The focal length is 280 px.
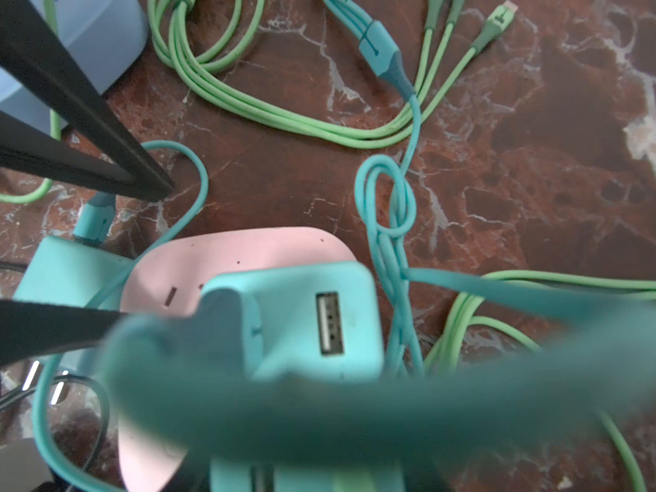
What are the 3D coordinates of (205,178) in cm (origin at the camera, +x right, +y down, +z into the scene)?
(-6.4, -3.3, 13.9)

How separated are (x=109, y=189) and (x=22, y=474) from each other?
11.4 centimetres

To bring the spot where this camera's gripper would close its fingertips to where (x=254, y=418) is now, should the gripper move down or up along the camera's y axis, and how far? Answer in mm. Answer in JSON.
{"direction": "up", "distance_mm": 18}

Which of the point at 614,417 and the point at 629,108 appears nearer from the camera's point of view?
the point at 614,417

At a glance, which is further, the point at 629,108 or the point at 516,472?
the point at 629,108

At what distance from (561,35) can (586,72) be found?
0.97 inches

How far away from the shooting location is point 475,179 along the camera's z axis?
153 mm

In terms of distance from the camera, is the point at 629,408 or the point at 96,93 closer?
the point at 96,93

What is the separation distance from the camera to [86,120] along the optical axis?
78 mm

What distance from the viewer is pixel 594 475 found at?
13.5 cm

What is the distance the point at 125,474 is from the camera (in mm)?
93

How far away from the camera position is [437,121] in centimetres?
15.7

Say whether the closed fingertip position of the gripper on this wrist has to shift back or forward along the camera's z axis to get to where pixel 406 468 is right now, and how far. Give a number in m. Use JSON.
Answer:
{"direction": "back", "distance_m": 0.030}

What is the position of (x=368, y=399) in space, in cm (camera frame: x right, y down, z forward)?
(0.8, 3.0, 5.9)

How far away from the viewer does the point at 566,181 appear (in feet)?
0.514

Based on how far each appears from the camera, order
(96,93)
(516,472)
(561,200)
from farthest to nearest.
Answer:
1. (561,200)
2. (516,472)
3. (96,93)

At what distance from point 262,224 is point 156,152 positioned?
0.069 m

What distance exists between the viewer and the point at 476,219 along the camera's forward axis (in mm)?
150

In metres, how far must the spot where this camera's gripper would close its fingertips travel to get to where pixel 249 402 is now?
0.044

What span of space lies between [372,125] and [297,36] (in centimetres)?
6.6

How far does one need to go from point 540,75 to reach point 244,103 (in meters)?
0.163

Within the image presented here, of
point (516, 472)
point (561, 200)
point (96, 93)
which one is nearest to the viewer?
point (96, 93)

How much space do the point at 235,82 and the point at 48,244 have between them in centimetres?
11.6

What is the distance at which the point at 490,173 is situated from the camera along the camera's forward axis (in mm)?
154

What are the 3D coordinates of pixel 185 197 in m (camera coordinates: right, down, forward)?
(-0.076, -0.024, 0.140)

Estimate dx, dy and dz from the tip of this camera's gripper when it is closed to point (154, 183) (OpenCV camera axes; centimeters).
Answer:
(-5.9, -7.4, 1.1)

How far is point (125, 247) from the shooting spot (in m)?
0.133
